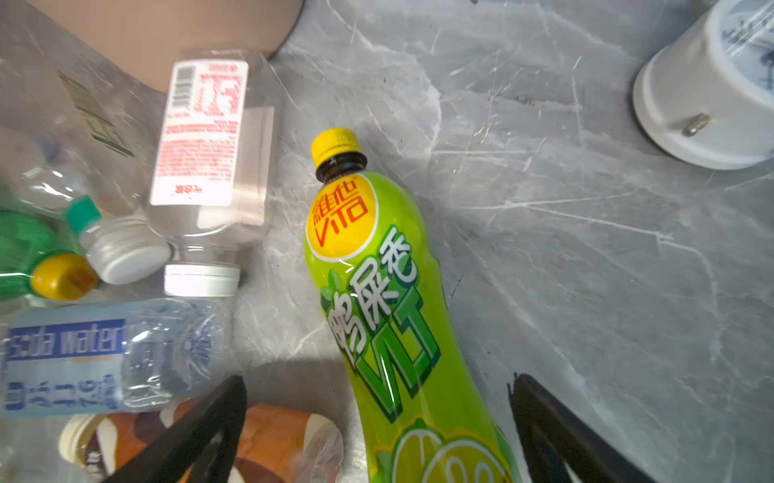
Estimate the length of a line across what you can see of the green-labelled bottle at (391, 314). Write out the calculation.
Actual span ≈ 5.5 cm
Edges: (332, 331), (444, 299)
Apparent span = √((444 - 332)² + (331 - 299)²) = 116 px
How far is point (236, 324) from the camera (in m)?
0.191
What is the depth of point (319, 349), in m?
0.181
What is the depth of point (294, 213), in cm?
20.2
